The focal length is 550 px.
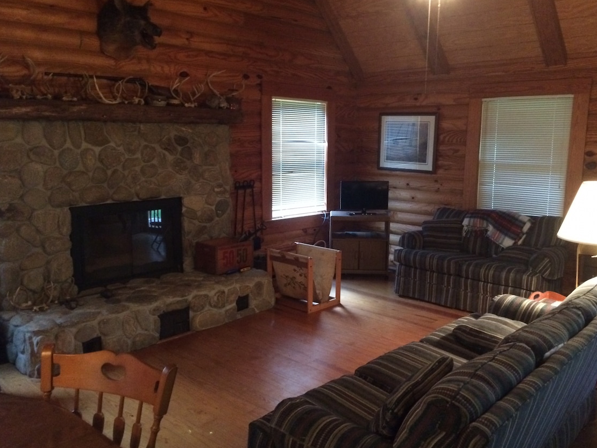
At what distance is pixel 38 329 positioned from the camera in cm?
359

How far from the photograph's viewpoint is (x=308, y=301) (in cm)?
497

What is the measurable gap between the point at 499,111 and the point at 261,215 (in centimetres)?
267

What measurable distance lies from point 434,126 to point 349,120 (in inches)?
43.4

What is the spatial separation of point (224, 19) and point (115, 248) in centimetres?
233

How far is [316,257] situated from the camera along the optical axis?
513cm

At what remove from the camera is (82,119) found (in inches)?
161

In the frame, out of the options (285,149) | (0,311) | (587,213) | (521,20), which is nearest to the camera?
(587,213)

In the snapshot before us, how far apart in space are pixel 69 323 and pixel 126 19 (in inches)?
88.4

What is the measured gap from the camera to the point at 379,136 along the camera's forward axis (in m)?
6.55

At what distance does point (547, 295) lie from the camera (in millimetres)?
3874

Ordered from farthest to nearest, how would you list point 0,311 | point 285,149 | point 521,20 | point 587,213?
point 285,149 → point 521,20 → point 0,311 → point 587,213

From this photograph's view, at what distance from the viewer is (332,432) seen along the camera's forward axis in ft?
6.42

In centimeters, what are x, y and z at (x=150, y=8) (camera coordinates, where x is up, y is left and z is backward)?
(178, 122, -452)

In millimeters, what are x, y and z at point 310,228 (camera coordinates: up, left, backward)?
(-55, -140, -6305)

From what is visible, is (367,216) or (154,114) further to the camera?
(367,216)

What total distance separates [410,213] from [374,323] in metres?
2.03

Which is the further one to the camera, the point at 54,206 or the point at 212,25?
the point at 212,25

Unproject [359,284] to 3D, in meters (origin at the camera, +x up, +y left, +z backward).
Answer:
(-0.66, -0.66, -5.98)

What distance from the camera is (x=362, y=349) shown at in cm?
418

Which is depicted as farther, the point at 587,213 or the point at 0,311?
the point at 0,311

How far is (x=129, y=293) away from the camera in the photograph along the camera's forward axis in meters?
4.35

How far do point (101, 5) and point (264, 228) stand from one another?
255 cm
